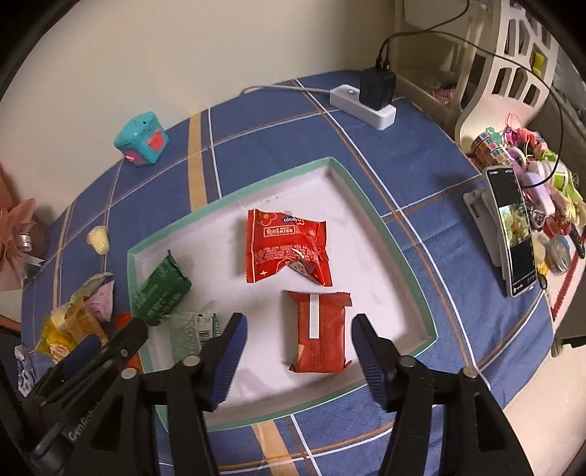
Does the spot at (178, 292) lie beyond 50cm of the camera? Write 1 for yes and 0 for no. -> 0
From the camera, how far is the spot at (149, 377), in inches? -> 2.6in, roughly.
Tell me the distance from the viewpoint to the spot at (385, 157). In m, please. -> About 0.281m from the camera.
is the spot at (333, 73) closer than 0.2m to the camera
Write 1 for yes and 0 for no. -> 0
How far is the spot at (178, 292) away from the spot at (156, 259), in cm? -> Around 7.6cm.
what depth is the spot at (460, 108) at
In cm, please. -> 28.7cm.
